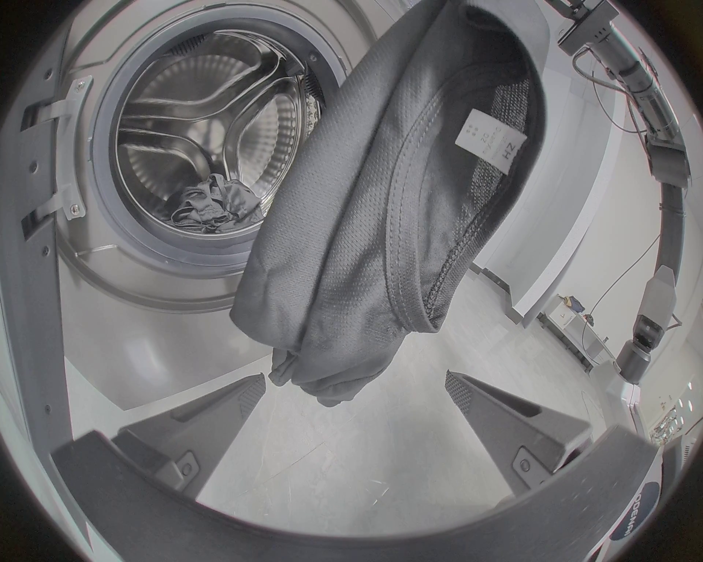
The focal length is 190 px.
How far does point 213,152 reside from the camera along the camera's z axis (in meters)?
0.319

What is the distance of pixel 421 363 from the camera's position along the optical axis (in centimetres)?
65.1

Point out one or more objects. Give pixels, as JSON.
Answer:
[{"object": "drum", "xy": [197, 132]}]

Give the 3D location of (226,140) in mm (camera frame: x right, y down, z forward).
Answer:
(-284, -319, 323)

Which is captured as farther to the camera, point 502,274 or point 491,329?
point 502,274

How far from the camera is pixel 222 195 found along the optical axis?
271 mm

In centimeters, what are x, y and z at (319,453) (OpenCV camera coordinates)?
(-7.0, 38.0, 32.0)

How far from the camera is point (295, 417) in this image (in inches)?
14.59

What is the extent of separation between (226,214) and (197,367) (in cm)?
29.9

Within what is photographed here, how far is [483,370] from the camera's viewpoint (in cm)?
71.8

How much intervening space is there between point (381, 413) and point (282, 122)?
2.708 ft

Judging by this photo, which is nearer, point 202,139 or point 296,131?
point 202,139

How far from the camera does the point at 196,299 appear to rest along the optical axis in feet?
0.743

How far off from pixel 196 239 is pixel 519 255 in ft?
9.042

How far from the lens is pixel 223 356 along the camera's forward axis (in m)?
0.330

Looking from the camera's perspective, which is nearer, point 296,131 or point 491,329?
point 296,131

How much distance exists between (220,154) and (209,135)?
50mm

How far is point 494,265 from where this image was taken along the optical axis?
2.056 metres
